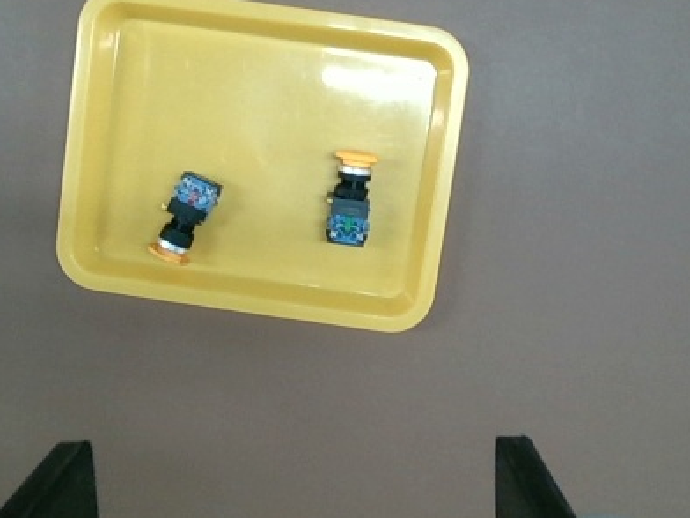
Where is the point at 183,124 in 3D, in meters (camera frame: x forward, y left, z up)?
(0.598, 0.143, 0.120)

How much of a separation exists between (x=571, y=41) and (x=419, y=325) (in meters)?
0.283

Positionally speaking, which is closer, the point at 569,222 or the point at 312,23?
the point at 312,23

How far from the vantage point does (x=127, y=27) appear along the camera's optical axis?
58.3 cm

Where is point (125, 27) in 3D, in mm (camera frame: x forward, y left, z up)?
(583, 193, 204)

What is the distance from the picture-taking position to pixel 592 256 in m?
0.611

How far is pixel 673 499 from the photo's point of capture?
25.61 inches

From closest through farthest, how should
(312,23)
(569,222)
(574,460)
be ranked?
(312,23)
(569,222)
(574,460)

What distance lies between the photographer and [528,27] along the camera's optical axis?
22.68 inches

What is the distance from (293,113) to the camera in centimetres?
59.4

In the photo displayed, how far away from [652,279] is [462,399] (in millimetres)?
202

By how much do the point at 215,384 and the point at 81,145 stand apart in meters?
0.247

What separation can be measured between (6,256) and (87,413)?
0.164 metres

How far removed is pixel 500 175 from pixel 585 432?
251 mm

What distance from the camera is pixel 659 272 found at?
2.010 feet

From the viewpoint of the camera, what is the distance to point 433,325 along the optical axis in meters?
0.626

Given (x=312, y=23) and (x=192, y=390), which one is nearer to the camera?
(x=312, y=23)

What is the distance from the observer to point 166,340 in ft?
2.077

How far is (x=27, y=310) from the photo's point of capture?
63.1 centimetres

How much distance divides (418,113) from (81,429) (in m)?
0.427

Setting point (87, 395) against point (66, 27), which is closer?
point (66, 27)

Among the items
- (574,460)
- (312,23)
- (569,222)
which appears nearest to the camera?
(312,23)

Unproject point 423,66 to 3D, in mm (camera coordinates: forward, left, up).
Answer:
(583, -68, 169)
